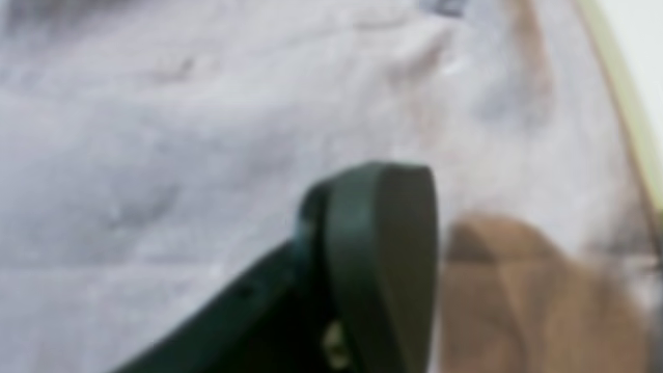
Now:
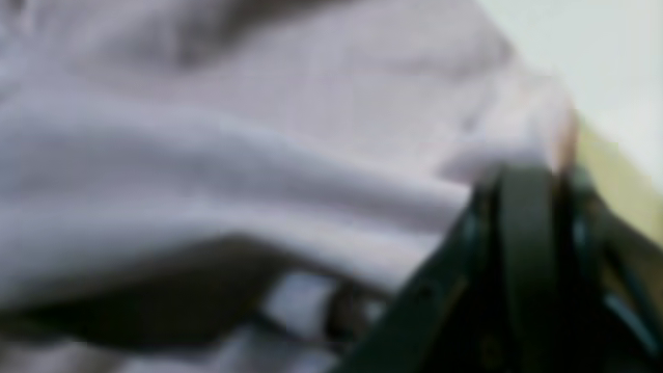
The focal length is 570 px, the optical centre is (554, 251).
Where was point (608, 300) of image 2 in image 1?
on the gripper
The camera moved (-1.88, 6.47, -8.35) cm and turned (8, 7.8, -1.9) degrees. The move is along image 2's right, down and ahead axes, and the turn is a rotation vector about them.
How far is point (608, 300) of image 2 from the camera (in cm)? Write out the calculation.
In image 1: it moves with the camera, so can't triangulate
Depth by eye ≈ 9.0 cm
